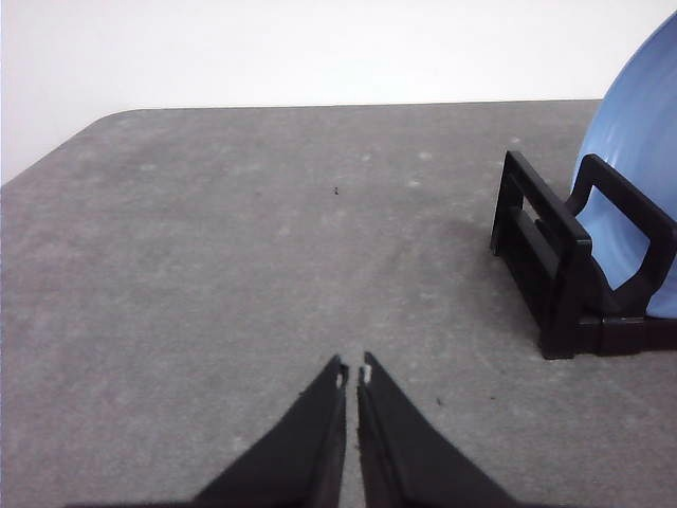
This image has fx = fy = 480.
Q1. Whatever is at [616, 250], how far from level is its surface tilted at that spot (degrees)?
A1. ~41°

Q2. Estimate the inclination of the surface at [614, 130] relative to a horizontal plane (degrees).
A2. ~65°

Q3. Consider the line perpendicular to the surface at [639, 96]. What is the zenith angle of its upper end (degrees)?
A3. ~79°

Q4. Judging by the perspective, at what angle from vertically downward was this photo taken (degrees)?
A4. ~56°

